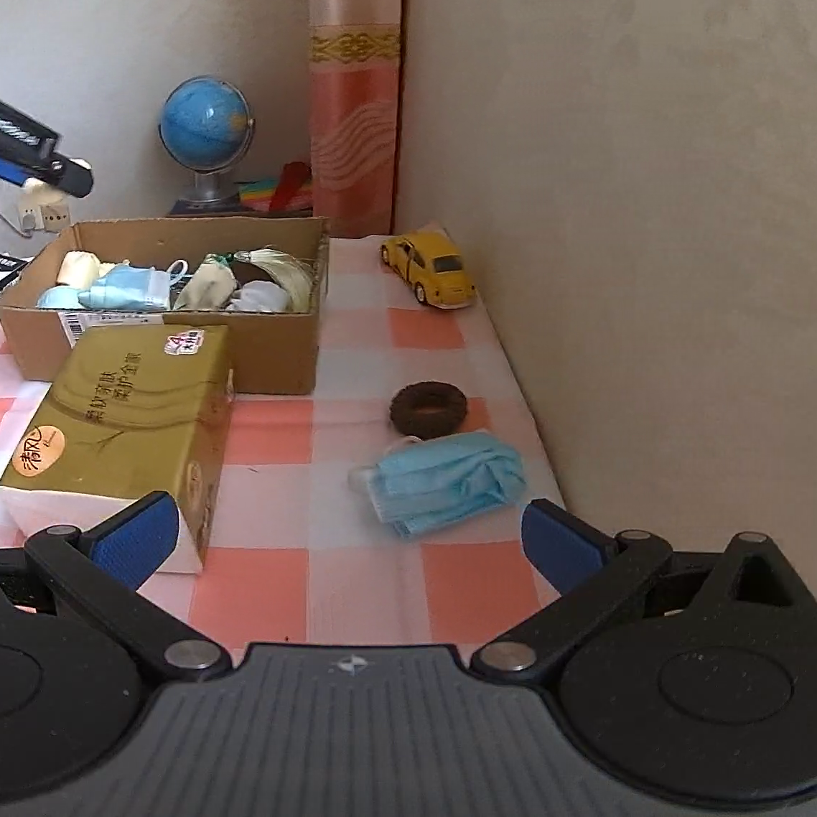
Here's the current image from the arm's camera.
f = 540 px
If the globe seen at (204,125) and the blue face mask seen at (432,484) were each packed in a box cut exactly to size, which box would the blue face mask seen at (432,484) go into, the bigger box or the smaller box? the smaller box
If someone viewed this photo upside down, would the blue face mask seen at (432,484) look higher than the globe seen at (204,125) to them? yes
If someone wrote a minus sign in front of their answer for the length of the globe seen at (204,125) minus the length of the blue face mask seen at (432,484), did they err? yes
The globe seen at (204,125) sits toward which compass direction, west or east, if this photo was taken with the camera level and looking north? west
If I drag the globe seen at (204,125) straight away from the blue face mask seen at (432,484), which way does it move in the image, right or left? left
